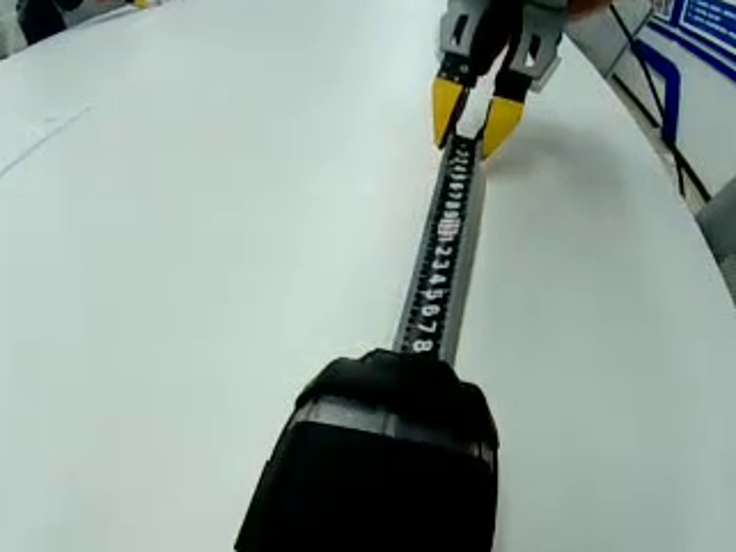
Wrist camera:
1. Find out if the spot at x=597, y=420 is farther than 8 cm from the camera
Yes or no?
yes
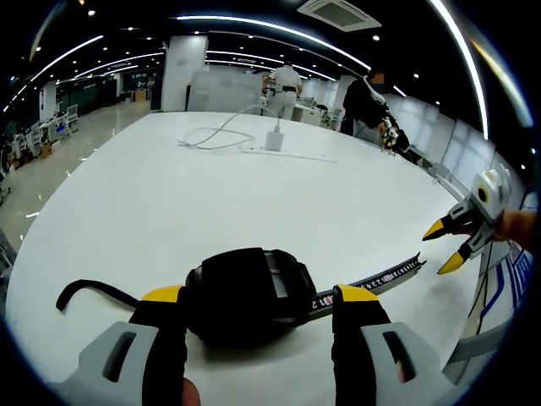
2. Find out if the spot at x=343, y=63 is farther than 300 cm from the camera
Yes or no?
yes
